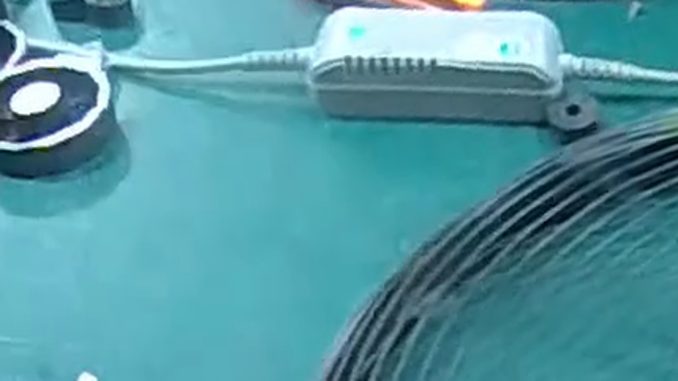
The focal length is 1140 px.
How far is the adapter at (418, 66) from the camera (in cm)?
57.4
